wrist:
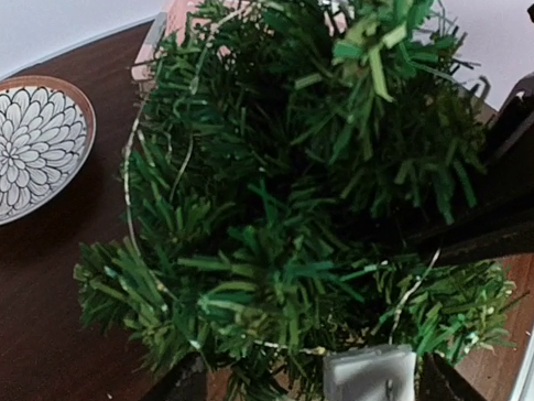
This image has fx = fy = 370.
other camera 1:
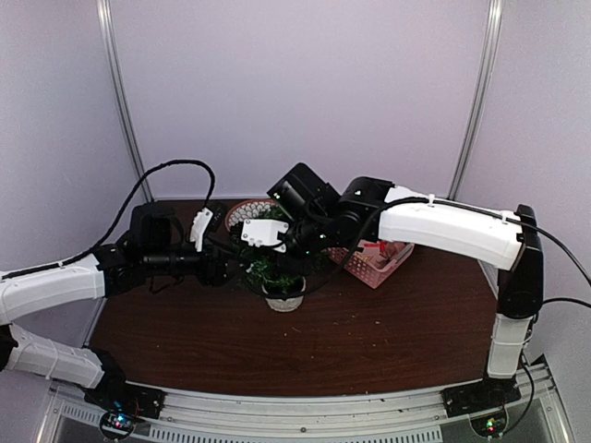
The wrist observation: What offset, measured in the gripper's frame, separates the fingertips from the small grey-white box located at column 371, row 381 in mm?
right by 16, down by 1, back by 2
